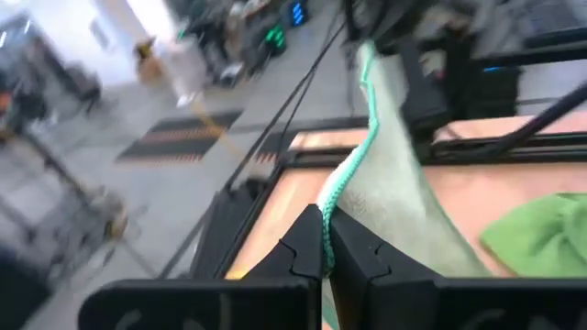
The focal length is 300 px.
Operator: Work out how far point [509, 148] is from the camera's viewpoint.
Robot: 23.3 inches.
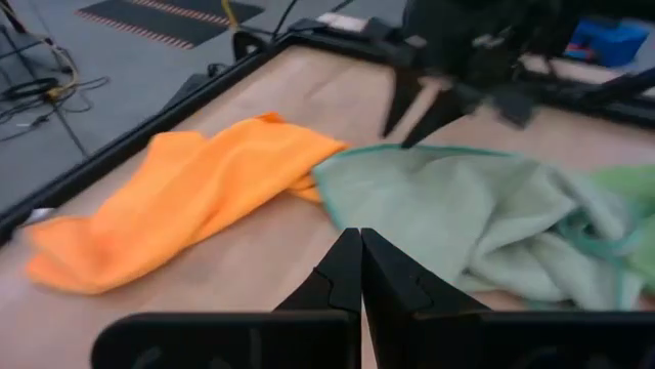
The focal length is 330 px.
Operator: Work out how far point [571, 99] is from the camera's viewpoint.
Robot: 19.0 inches.
